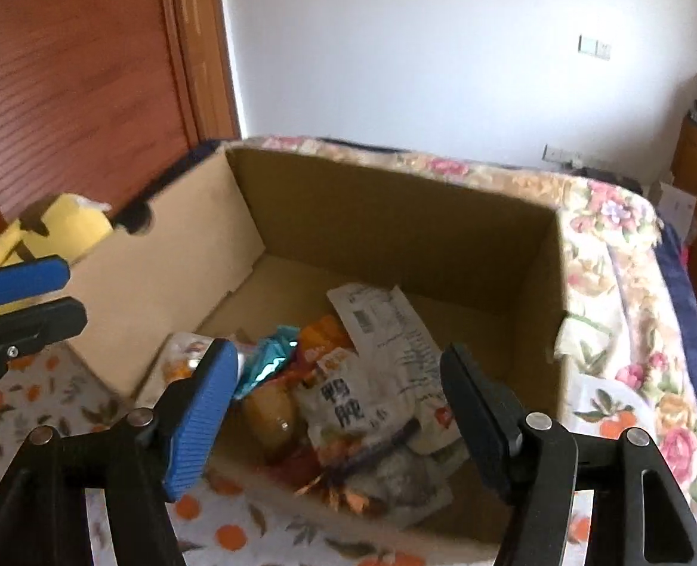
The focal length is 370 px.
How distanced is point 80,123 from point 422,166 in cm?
96.2

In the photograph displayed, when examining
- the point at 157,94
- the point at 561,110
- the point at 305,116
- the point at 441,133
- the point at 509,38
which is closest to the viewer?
the point at 157,94

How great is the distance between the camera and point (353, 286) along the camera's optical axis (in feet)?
1.087

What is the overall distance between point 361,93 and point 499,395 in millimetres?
1933

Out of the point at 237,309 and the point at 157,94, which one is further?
the point at 157,94

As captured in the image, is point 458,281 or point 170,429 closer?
point 170,429

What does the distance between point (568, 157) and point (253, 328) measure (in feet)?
6.078

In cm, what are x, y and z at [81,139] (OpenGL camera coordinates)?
(-64.1, 32.8, -66.0)

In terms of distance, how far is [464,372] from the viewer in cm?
9.6

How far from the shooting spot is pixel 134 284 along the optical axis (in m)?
0.254

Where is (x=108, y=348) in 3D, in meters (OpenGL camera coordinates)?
(-0.180, -0.053, -0.233)

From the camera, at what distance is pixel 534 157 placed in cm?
163.6

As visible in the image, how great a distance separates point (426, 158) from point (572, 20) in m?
1.069

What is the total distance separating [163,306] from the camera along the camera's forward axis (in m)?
0.281

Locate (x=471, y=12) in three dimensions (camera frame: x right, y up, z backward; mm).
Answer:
(573, 1202, -1257)

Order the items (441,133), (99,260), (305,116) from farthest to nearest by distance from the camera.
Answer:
(305,116) > (441,133) > (99,260)

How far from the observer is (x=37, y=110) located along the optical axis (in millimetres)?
514

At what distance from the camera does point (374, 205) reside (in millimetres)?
300

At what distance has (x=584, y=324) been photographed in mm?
618

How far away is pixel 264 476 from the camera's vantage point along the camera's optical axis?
22.6 centimetres

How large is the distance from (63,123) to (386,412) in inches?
34.75

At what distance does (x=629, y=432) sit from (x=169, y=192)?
1.055 feet

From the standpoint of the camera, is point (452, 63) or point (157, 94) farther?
point (452, 63)
